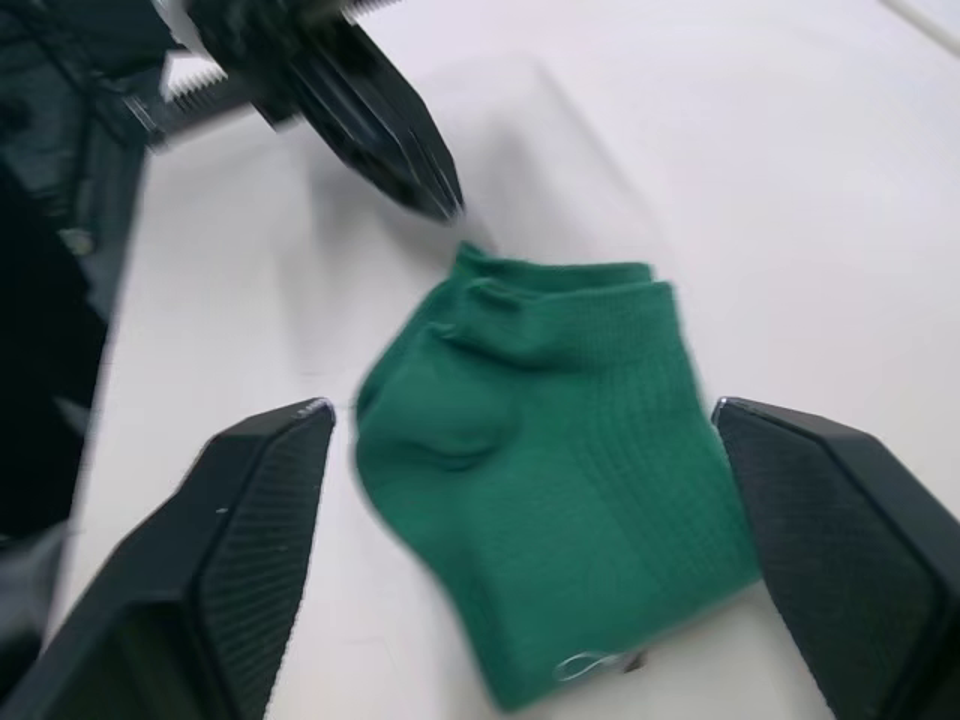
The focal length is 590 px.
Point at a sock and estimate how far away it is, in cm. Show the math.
Pixel: (542, 453)
Edges: (392, 528), (691, 376)
Apparent span = sqrt((691 - 392)**2 + (528 - 376)**2) = 335 px
True span ~ 9.3 cm
Distance = focal length * true span / apparent span = 590 * 9.3 / 335 = 16.4 cm
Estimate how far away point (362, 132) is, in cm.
18.7
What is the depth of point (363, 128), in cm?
18.7
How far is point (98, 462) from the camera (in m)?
0.216
